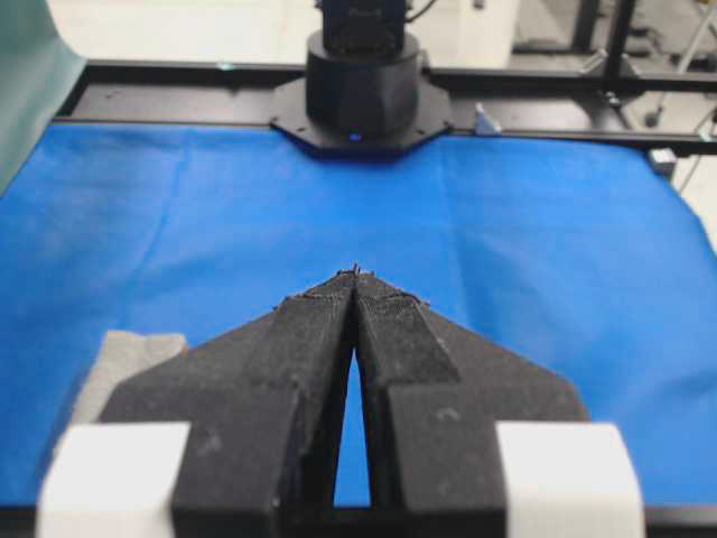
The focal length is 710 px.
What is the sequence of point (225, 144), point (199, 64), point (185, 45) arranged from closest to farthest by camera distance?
point (225, 144) → point (199, 64) → point (185, 45)

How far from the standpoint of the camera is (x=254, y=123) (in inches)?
30.85

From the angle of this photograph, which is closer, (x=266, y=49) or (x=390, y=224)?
(x=390, y=224)

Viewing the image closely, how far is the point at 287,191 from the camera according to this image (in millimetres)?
684

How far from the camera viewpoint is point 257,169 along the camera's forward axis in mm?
714

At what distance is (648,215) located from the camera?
65.4 cm

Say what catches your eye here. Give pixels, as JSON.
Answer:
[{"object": "sponge", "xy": [133, 361]}]

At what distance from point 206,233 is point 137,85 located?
333 millimetres

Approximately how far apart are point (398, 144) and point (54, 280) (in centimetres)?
35.5

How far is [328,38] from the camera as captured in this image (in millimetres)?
702

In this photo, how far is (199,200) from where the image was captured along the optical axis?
670 millimetres

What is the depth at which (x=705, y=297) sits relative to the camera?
55.8cm

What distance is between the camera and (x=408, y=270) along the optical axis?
1.930 ft

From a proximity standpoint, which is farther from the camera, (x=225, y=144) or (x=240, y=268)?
(x=225, y=144)

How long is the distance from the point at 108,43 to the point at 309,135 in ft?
3.220

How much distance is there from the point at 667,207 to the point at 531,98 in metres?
0.256

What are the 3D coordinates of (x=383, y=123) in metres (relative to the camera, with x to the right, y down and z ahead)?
(0.039, -0.145, 0.736)

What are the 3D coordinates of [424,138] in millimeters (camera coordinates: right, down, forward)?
(81, -131, 742)
